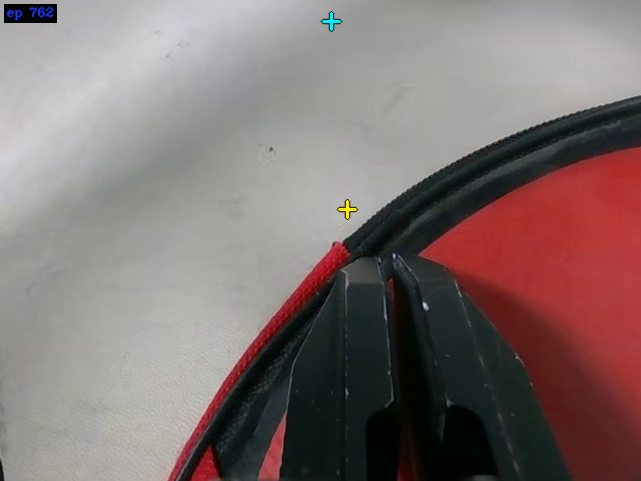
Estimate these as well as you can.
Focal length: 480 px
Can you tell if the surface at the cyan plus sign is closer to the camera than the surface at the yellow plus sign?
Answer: nope
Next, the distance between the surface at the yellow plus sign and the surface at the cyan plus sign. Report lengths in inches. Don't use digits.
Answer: four inches
